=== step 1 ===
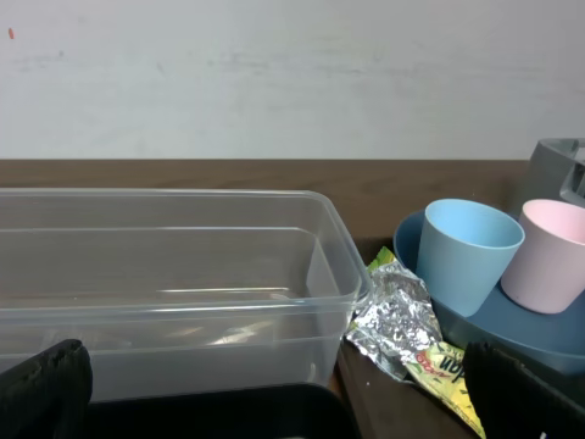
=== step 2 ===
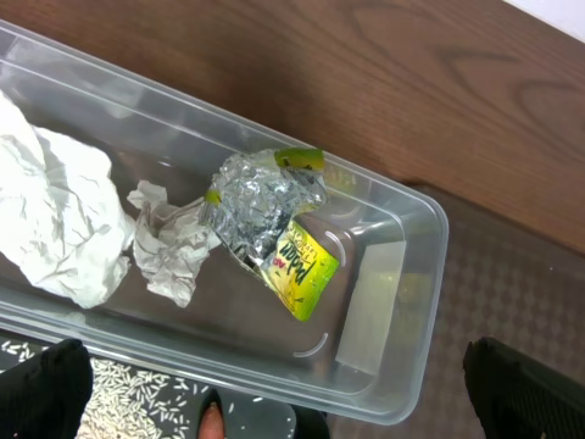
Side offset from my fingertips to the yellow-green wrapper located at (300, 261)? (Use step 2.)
0.018 meters to the right.
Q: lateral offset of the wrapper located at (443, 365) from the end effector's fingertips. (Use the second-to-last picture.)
0.119 meters to the right.
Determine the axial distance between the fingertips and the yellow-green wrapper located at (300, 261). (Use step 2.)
0.182 meters.
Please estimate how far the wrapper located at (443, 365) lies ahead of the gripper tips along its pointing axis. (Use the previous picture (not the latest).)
0.136 meters.
